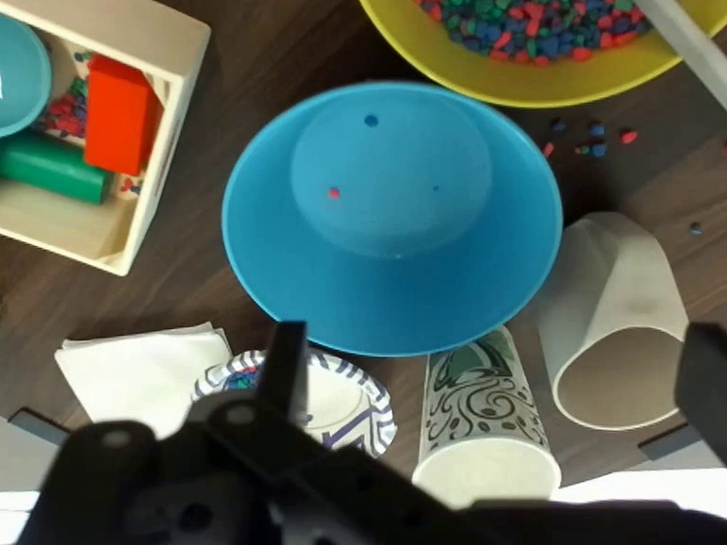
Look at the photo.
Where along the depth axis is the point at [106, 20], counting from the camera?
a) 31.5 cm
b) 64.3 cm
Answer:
a)
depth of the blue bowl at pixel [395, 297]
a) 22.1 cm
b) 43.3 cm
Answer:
b)
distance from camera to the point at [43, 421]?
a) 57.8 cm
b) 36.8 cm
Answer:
a)
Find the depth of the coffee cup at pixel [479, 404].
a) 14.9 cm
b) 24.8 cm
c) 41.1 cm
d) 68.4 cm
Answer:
c)
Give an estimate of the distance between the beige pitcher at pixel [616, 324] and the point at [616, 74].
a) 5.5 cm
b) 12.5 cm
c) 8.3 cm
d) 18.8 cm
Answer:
b)
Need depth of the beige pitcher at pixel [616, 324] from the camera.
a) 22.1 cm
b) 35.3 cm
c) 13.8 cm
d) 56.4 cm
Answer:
b)
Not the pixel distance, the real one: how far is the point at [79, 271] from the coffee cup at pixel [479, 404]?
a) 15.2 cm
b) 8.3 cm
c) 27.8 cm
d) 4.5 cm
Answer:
c)
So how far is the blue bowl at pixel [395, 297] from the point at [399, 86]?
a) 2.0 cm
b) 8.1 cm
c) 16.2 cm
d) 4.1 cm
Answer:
c)
